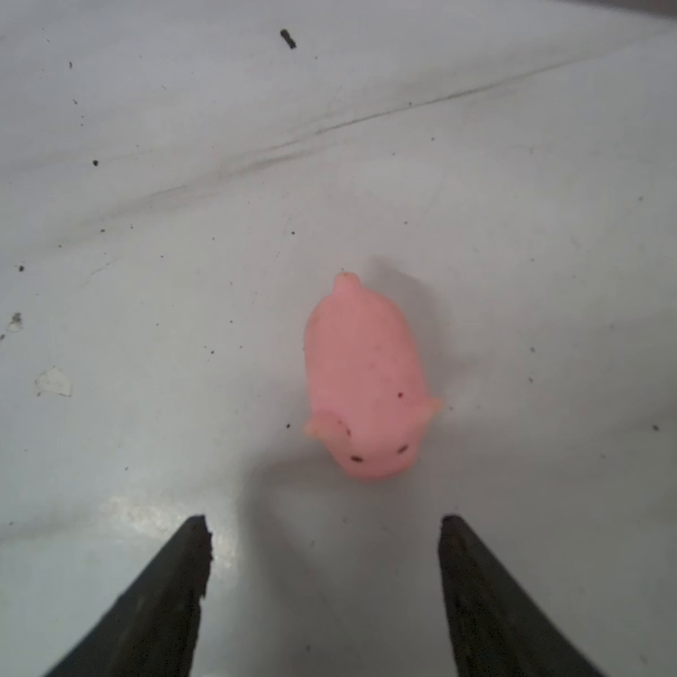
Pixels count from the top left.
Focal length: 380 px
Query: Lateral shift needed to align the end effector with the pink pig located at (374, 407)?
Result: 0.5 inches to the right
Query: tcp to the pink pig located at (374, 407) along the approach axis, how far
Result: 0.4 inches
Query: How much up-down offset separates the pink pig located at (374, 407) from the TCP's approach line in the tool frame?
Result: 1.2 inches up
